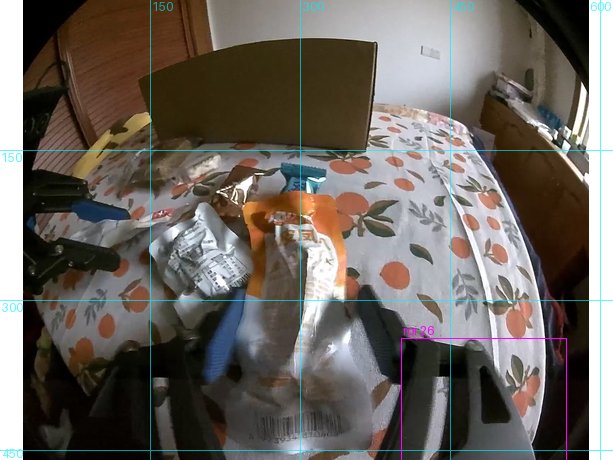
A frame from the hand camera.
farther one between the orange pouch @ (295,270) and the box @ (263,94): the box
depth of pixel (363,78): 159 mm
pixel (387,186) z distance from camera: 188 mm
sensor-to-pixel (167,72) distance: 174 mm
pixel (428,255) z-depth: 139 mm
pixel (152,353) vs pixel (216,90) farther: pixel (216,90)
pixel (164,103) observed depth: 212 mm
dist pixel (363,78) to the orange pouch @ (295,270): 175 mm
